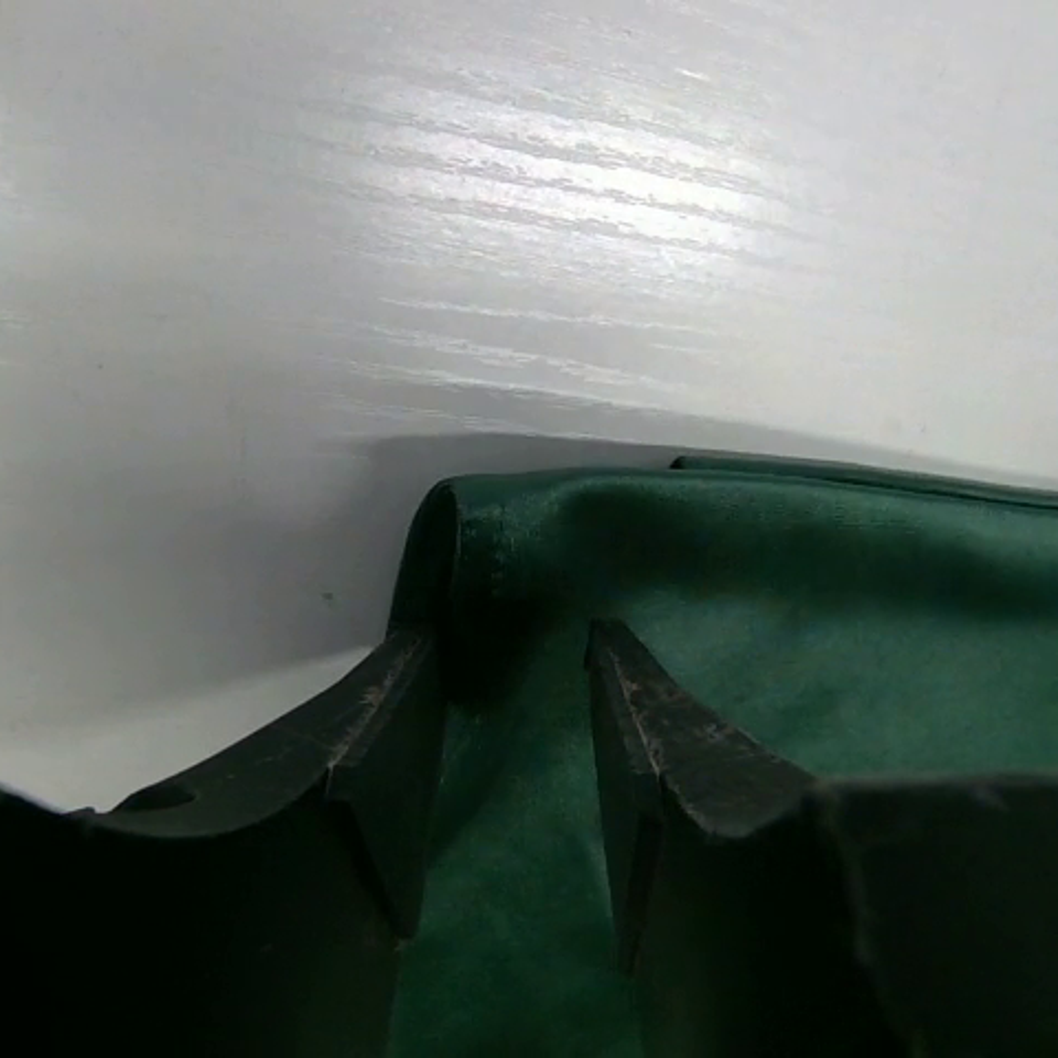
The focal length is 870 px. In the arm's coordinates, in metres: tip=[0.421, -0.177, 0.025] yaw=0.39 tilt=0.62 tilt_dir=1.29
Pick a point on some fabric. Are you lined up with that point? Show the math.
Fabric: at (880, 622)
Where the gripper would land if lowered vertically: (496, 610)
Gap right in the picture ~ 0.101 m
Gap up in the picture ~ -0.030 m
Picture right, in the arm's axes = (cos(yaw), sin(yaw)) = (cos(0.39), sin(0.39)) = (0.925, 0.380)
Picture up, in the arm's axes = (-sin(yaw), cos(yaw)) = (-0.380, 0.925)
Move = gap right * picture right + gap up * picture up = 0.101 * (0.925, 0.380) + (-0.030) * (-0.380, 0.925) = (0.105, 0.011) m
Target = tip + move = (0.421, -0.177) + (0.105, 0.011) = (0.526, -0.166) m
Distance to move = sqrt(0.105**2 + 0.011**2) = 0.106 m
Lined up (within 0.02 m)? 0.106 >= 0.02, so no
